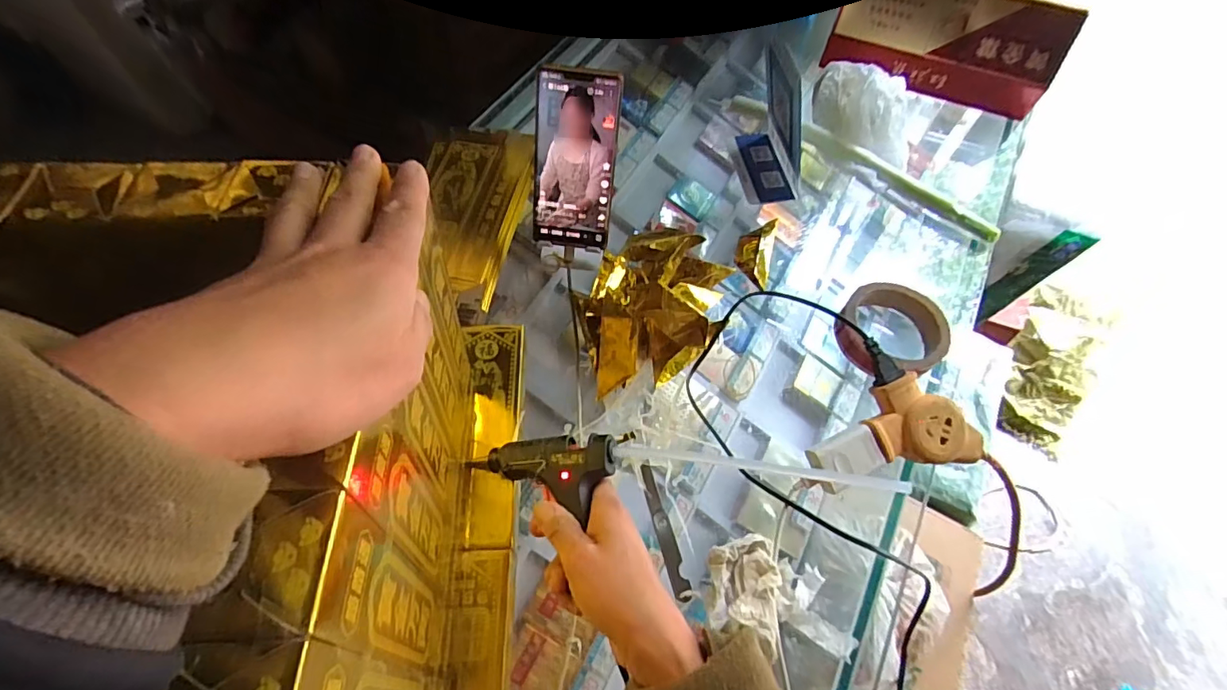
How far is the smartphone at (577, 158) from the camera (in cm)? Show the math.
Opposite edges: (581, 68), (566, 247)
Actual span across the view ≈ 16.6 cm
Apparent span = √((581 - 566)² + (247 - 68)²) = 180 px
Focal length ≈ 530 px
Depth = focal length × actual span / apparent span = 530 × 16.6 / 180 = 48.9 cm
